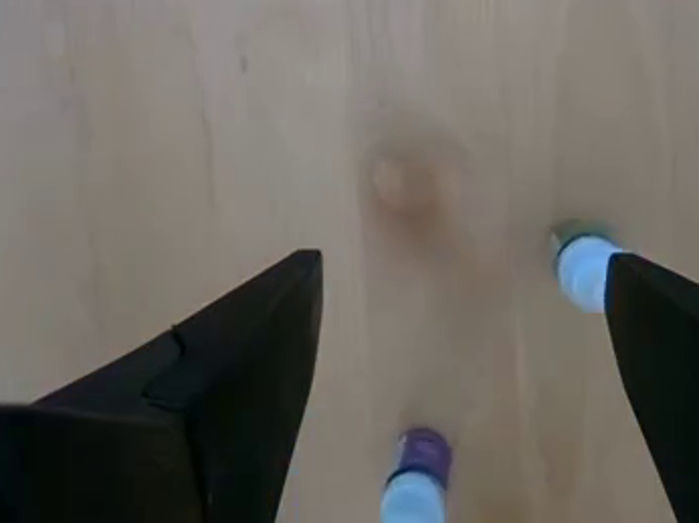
Q1. What's the distance between the gripper's fingertips and the purple bottle near (417,473)?
A1. Approx. 10.3cm.

